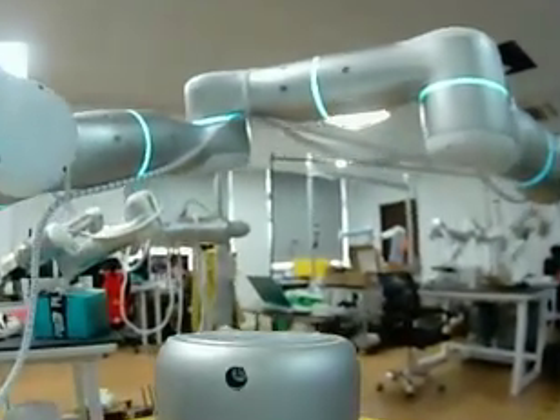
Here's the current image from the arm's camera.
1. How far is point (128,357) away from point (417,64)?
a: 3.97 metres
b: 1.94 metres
a
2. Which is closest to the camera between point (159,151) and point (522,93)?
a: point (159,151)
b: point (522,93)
a
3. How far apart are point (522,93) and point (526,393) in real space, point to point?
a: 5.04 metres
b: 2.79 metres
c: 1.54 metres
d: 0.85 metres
b
